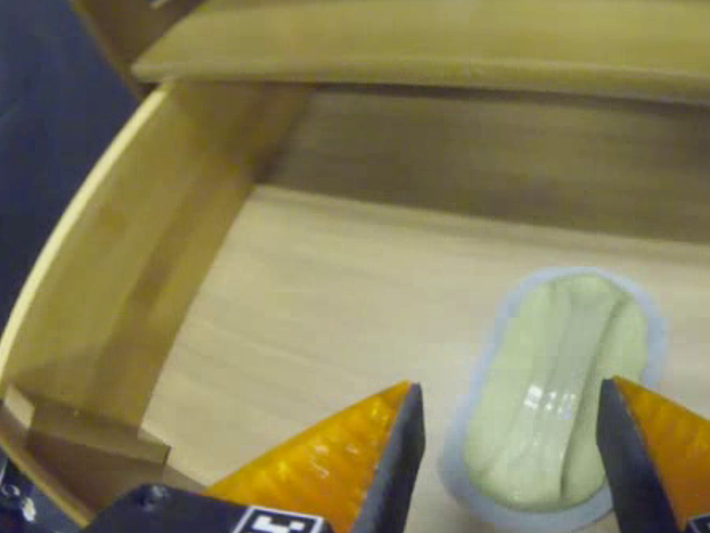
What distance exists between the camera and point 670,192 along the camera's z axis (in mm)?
225

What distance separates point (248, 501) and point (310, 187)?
24.5 cm

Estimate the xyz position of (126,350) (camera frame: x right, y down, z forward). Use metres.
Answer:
(-0.130, 0.057, 0.261)

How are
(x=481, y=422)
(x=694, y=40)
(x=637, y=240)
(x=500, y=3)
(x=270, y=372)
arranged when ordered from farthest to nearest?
1. (x=270, y=372)
2. (x=637, y=240)
3. (x=481, y=422)
4. (x=500, y=3)
5. (x=694, y=40)

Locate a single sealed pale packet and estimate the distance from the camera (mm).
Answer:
[556,396], 183 mm

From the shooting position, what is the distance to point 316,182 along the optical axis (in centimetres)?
31.4

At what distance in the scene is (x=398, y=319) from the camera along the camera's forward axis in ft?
0.82

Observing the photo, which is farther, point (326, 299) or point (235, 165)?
point (235, 165)

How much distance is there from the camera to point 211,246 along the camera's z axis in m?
0.31

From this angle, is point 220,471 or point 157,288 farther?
point 157,288

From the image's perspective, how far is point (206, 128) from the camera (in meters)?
0.28

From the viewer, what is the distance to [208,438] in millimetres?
257

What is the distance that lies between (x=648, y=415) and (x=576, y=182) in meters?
0.18

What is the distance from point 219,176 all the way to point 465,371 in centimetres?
18.6

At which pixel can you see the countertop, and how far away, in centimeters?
(654, 18), 13.4 centimeters

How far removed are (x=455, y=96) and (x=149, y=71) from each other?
0.634 feet

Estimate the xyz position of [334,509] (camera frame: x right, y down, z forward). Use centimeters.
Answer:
(-0.8, 5.6, 9.3)

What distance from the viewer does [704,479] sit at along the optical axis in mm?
79

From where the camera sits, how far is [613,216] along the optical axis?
0.766 feet
